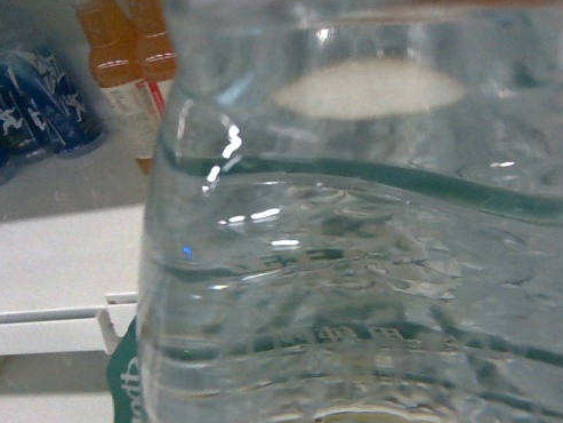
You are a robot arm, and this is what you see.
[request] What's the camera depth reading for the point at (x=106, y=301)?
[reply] 14.1 inches
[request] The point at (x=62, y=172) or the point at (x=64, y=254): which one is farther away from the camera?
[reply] The point at (x=62, y=172)
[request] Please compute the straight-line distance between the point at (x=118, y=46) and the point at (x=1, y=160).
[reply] 10.8 inches
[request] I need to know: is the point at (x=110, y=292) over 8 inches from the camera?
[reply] Yes
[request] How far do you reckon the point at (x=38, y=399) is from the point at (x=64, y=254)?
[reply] 15.6 inches
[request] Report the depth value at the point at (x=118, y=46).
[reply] 17.7 inches
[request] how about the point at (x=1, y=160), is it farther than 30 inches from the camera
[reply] No
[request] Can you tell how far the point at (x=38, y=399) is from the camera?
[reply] 27.7 inches
